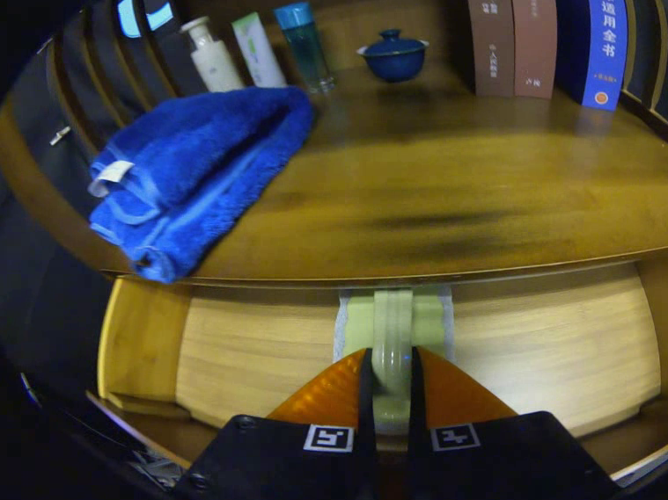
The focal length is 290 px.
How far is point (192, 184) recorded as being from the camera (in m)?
0.158

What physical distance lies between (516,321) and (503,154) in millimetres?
151

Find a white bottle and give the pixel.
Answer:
[213,56]

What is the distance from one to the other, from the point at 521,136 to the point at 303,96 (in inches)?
6.69

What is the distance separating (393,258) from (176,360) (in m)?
0.292

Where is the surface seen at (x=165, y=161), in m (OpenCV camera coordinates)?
(-0.111, -0.061, 0.154)

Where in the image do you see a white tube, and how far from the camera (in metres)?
(258, 49), 0.236 metres

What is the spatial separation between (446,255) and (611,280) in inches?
7.86

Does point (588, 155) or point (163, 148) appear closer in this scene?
point (588, 155)

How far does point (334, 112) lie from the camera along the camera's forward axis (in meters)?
0.246

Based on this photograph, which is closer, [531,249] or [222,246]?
[531,249]

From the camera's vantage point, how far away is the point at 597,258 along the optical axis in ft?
0.310

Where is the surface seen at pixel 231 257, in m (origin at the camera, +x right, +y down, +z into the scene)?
(-0.064, 0.006, 0.172)

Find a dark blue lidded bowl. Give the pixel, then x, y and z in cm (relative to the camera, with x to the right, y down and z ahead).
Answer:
(393, 55), at (4.4, -20.9, 20.8)

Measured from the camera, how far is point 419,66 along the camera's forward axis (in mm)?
228

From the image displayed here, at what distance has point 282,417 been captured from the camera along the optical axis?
3.10 inches

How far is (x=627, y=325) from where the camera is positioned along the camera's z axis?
0.141 m

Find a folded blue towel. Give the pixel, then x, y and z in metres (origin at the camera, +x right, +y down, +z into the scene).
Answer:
(202, 172), at (-0.084, -0.052, 0.161)

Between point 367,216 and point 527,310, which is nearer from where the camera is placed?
point 367,216

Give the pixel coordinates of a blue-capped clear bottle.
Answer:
(305, 45)

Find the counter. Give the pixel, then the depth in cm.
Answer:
(458, 190), 14.7 cm

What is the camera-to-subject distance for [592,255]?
0.098m

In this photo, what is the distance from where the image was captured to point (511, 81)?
0.565 ft
